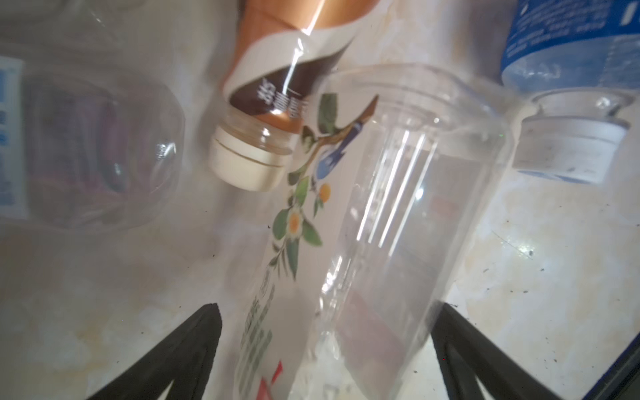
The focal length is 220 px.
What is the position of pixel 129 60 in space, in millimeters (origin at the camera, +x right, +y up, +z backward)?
(-90, 56, -103)

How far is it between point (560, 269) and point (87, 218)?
0.284 metres

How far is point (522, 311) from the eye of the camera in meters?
0.153

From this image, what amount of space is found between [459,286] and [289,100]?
14.7cm

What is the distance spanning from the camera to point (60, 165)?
4.18 inches

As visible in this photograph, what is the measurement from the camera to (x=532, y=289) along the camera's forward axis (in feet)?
0.495

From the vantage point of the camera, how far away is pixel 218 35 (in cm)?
10.5

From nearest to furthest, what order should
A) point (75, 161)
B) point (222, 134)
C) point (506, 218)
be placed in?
point (222, 134) → point (75, 161) → point (506, 218)

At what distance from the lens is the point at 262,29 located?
0.239 ft

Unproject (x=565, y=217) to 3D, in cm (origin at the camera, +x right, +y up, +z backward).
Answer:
(15.7, -1.7, -14.5)

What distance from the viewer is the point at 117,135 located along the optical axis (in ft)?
0.351

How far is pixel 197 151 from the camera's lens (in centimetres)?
11.3

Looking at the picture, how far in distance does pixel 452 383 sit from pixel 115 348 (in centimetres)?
16.9

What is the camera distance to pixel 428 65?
119mm

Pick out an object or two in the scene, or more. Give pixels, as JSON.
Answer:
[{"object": "bird-and-blossom label", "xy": [301, 223]}]

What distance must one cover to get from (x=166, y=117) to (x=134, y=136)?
0.018 meters

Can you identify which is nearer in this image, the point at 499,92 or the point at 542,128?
the point at 542,128

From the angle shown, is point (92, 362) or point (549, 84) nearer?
point (549, 84)
